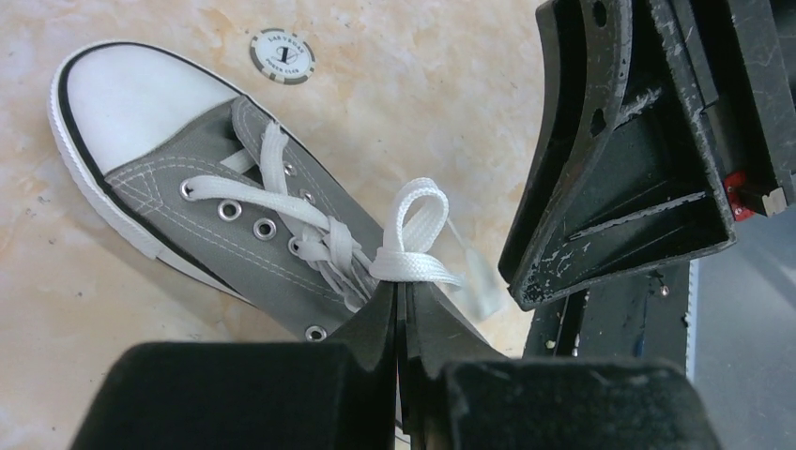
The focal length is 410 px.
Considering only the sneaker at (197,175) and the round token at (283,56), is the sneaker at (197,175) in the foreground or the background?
the foreground
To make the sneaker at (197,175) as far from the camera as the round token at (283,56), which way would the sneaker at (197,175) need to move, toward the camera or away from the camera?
away from the camera
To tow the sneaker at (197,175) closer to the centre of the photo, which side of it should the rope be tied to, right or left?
right
